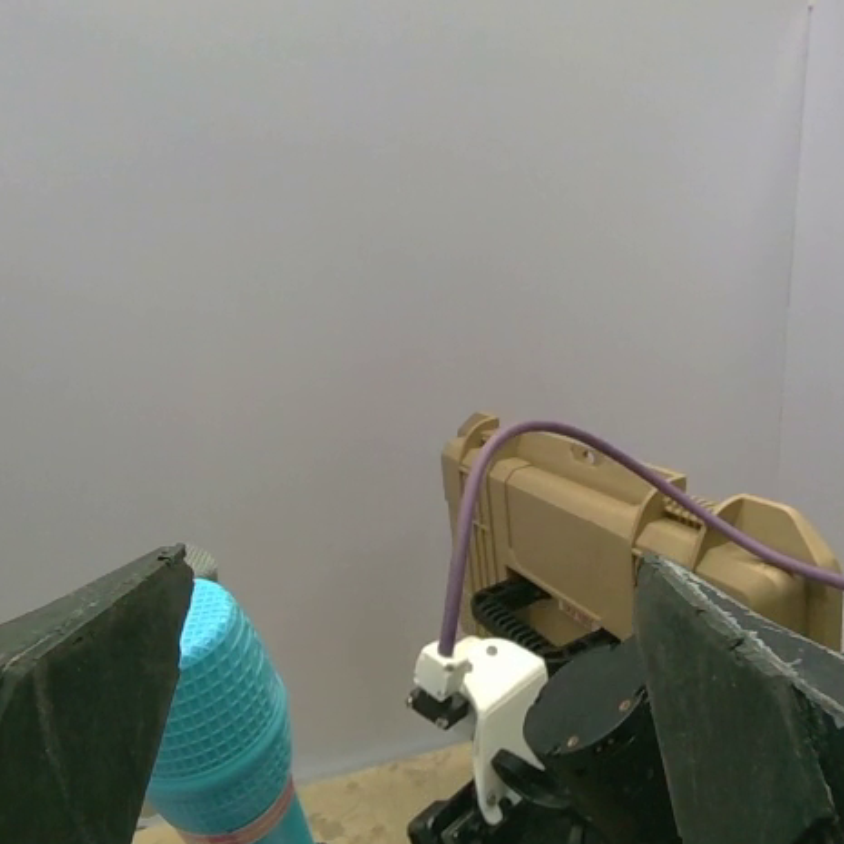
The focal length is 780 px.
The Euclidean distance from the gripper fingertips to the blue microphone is 9.2 centimetres.
